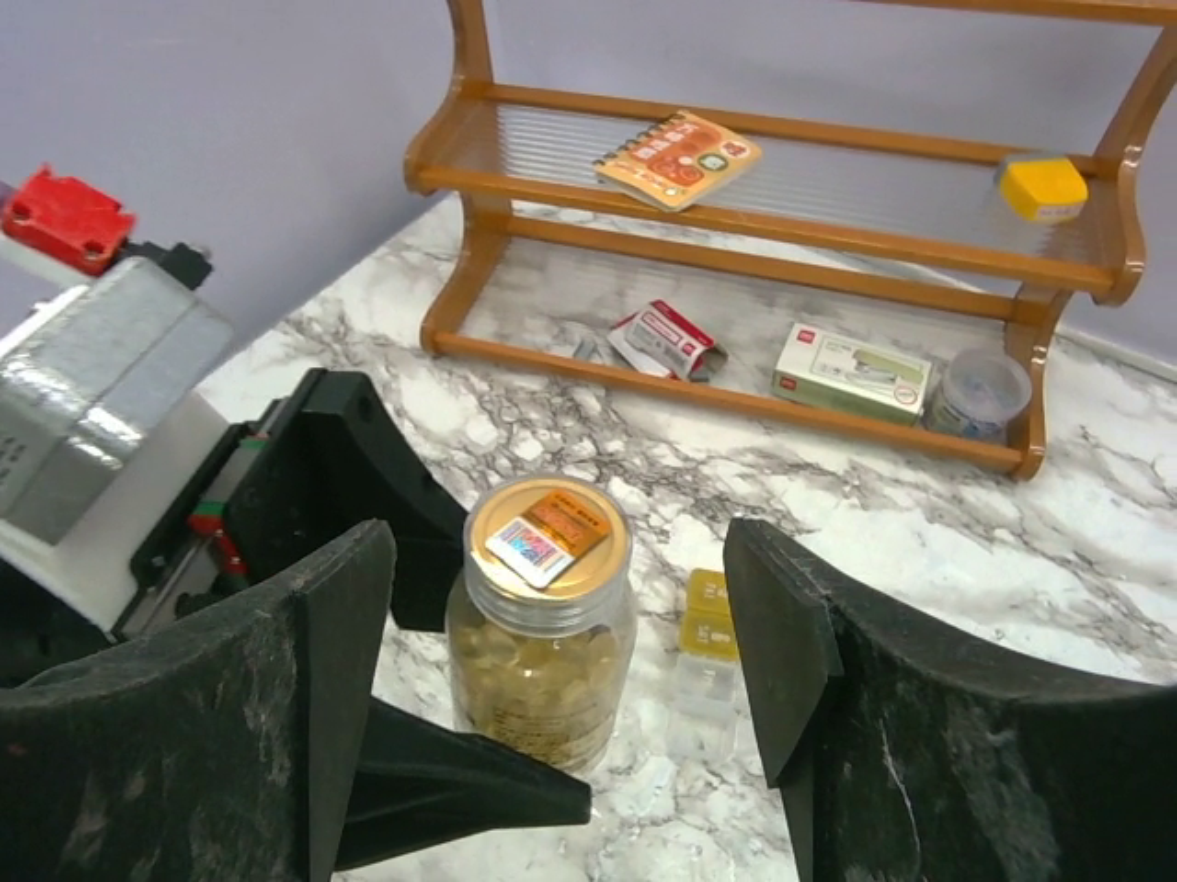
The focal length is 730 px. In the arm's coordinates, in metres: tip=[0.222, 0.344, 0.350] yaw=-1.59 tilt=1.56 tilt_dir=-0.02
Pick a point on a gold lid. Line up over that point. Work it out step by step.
Gold lid: at (607, 559)
Where the gripper would land: (565, 570)
Error right in the image ≈ 0.009 m
Error up in the image ≈ 0.003 m
Image right, in the arm's axes = (cos(yaw), sin(yaw)) = (cos(-1.59), sin(-1.59)) = (-0.019, -1.000)
Image up, in the arm's axes = (-sin(yaw), cos(yaw)) = (1.000, -0.019)
Move = error right · image right + error up · image up = 0.009 · (-0.019, -1.000) + 0.003 · (1.000, -0.019) = (0.003, -0.009) m
Goal = tip + move = (0.222, 0.344) + (0.003, -0.009) = (0.225, 0.335) m
Length of the move = √(0.003² + (-0.009)²) = 0.009 m
Lined up before moving (within 0.02 m)? 0.009 < 0.02, so yes
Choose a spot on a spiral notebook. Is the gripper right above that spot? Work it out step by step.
Spiral notebook: at (685, 157)
Where the gripper would land: (565, 570)
Error right in the image ≈ 0.071 m
Error up in the image ≈ 0.403 m
Image right, in the arm's axes = (cos(yaw), sin(yaw)) = (cos(-1.59), sin(-1.59)) = (-0.019, -1.000)
Image up, in the arm's axes = (-sin(yaw), cos(yaw)) = (1.000, -0.019)
Move = error right · image right + error up · image up = 0.071 · (-0.019, -1.000) + 0.403 · (1.000, -0.019) = (0.402, -0.079) m
Goal = tip + move = (0.222, 0.344) + (0.402, -0.079) = (0.624, 0.265) m
Length of the move = √(0.402² + (-0.079)²) = 0.410 m
Lined up (within 0.02 m)? 0.410 ≥ 0.02, so no
